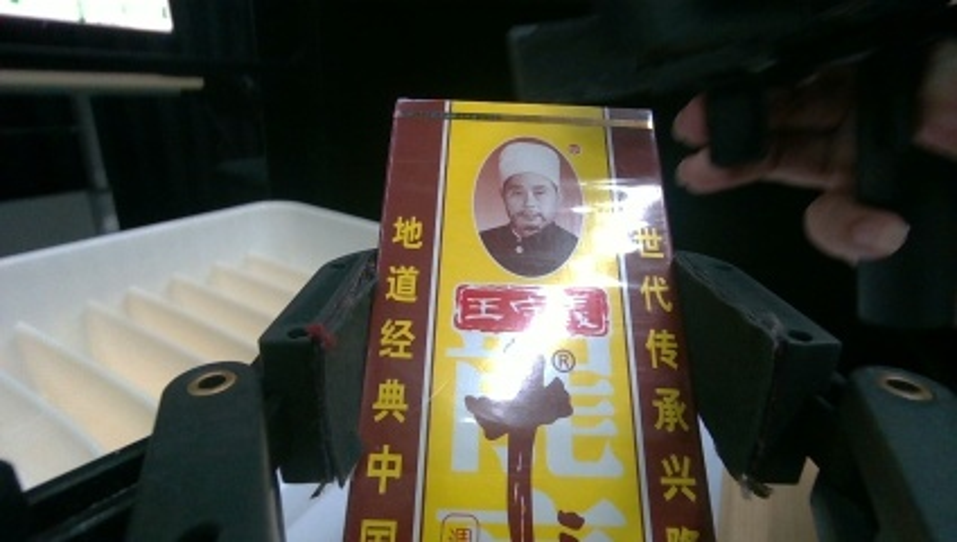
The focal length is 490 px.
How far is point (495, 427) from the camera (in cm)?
7.3
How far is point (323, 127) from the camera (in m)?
1.244
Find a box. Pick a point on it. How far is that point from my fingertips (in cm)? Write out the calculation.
Where the fingertips would meet: pixel (520, 304), depth ≈ 11.4 cm
Box: pixel (529, 427), depth ≈ 7.3 cm
Ahead = object depth - fingertip depth = 7.3 - 11.4 = -4.1 cm
Right of the fingertips ≈ -0.2 cm
Down from the fingertips ≈ 1.6 cm
Total distance = sqrt(ahead^2 + right^2 + down^2) = sqrt((-4.1)^2 + (-0.2)^2 + 1.6^2) = 4.4 cm
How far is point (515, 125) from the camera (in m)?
0.097
